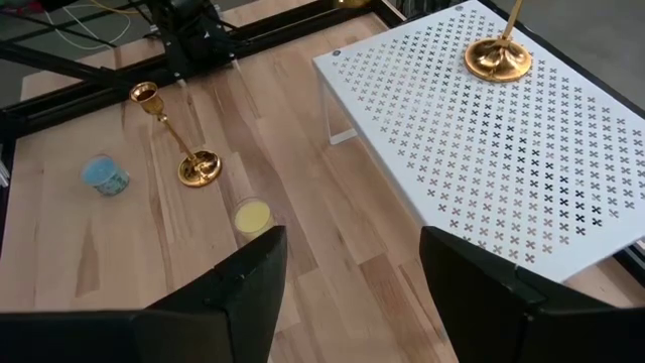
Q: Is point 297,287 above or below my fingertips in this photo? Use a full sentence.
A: Point 297,287 appears below the fingertips in the photo.
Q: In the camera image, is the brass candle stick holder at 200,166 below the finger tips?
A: No.
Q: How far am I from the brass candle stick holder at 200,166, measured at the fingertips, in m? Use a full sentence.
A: The separation between the fingertips and the brass candle stick holder at 200,166 measures 0.441 m.
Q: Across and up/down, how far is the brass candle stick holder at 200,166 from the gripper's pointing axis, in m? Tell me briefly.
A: You'd move 0.206 m left and 0.096 m down.
